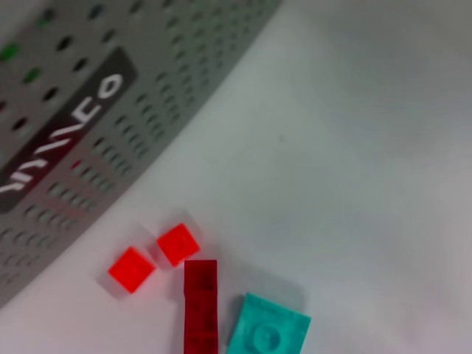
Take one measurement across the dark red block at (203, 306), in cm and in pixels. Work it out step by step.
Physical size ≈ 1.5 cm
Opposite edges: (184, 306), (217, 306)
Apparent size = 217 - 184 = 33 px
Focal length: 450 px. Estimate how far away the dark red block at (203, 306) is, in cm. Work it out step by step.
Distance from the camera = focal length · physical size / apparent size = 450 · 1.5 / 33 = 20.5 cm
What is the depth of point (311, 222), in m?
0.225
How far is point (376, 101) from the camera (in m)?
0.236
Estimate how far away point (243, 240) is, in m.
0.222
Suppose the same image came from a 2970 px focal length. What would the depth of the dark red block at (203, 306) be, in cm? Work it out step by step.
Distance from the camera = focal length · physical size / apparent size = 2970 · 1.5 / 33 = 135.0 cm
